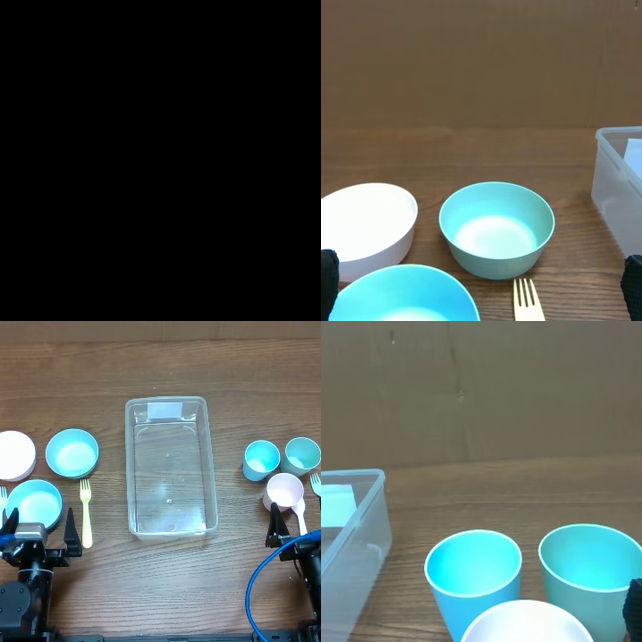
**Question:** Camera-to-container near 356,548 range?
**Answer:** 12 inches

**Question:** For this image, determine the depth of the spot at 433,476.
**Answer:** 24 inches

**Question:** Compare the depth of the spot at 365,535 and the spot at 367,387; which is closer to the camera?
**Answer:** the spot at 365,535

